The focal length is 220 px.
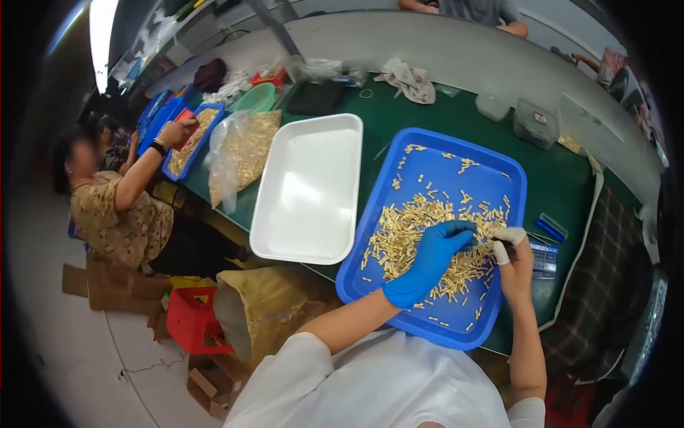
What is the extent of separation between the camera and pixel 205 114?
758 millimetres

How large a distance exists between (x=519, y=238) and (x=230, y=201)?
2.040ft

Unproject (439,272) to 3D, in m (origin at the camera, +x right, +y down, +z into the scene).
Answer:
(0.137, 0.071, 0.279)

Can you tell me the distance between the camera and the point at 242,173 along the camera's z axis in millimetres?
535

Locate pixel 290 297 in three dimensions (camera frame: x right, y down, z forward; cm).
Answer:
(-20.9, 30.7, 84.4)

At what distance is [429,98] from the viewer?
0.458m

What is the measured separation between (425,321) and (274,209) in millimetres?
423

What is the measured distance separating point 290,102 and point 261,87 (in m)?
0.157

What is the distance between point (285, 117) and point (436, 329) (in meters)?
0.673

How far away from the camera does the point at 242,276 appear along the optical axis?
75.4 centimetres

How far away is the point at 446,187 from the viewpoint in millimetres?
399

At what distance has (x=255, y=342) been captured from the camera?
66.2cm

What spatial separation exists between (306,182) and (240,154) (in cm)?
20.4

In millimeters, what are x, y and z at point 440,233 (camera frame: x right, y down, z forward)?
(143, 16, 293)

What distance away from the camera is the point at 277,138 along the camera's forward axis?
52.3 cm

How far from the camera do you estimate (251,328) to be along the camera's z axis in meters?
0.665

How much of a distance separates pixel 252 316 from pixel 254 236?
389 millimetres

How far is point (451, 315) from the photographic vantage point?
1.097ft
